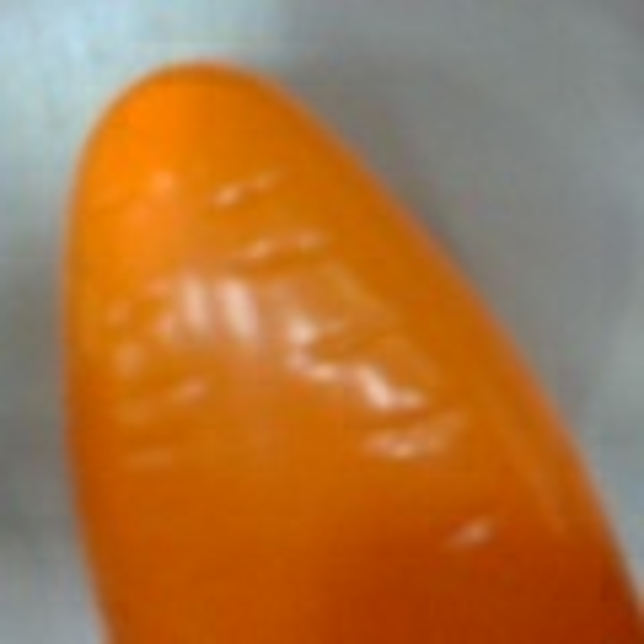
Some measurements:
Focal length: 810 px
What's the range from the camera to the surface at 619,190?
approximately 6.4 centimeters

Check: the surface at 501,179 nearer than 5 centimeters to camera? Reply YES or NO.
NO

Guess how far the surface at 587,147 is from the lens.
approximately 6.3 centimeters

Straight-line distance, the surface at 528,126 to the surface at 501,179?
approximately 0.4 centimeters

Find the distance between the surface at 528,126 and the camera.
approximately 6.3 centimeters

